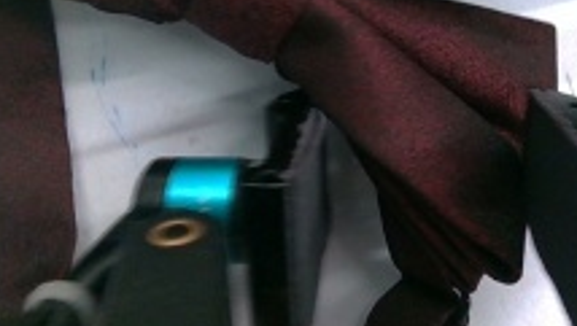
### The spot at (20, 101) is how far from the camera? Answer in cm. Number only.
10.5

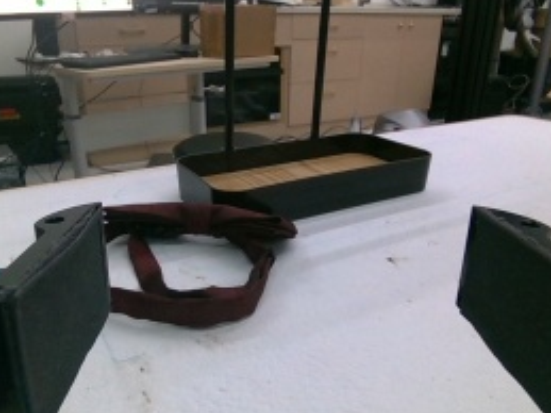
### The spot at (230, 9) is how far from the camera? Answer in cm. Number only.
36.2

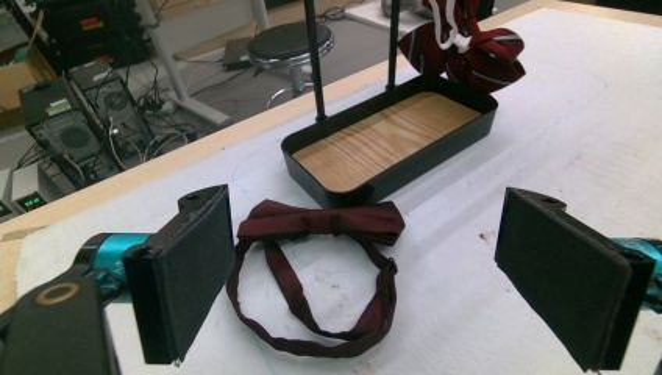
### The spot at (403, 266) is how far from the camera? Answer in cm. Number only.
23.9

